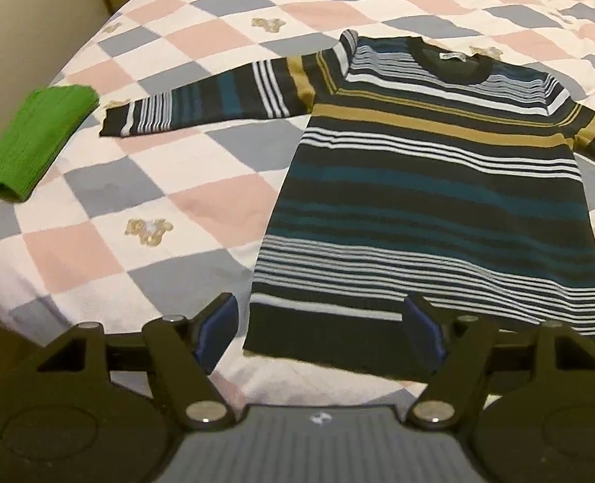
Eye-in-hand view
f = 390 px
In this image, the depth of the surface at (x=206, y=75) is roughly 72.7 centimeters.
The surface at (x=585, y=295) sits 39.2 centimeters from the camera.
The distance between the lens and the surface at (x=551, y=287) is 40.5 centimeters.
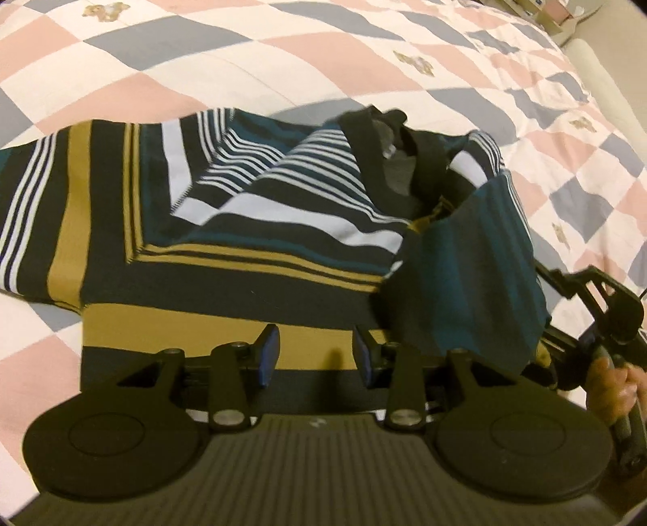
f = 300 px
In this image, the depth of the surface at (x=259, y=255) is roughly 19.1 centimeters.
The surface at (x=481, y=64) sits 48.2 centimeters from the camera.
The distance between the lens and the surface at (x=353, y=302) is 20.8 centimeters.
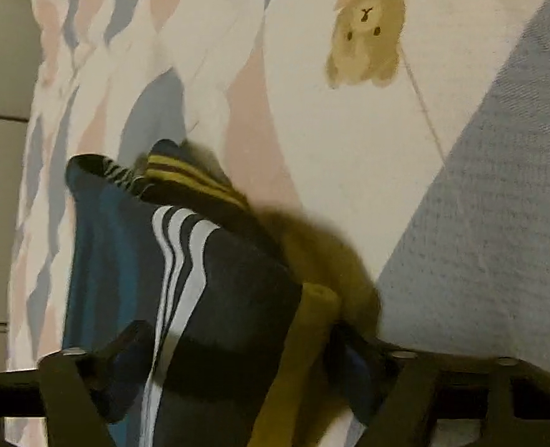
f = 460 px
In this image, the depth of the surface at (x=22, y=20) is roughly 160.4 centimeters.
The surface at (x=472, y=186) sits 9.2 centimeters from the camera.
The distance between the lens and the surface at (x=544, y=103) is 7.9 centimeters.
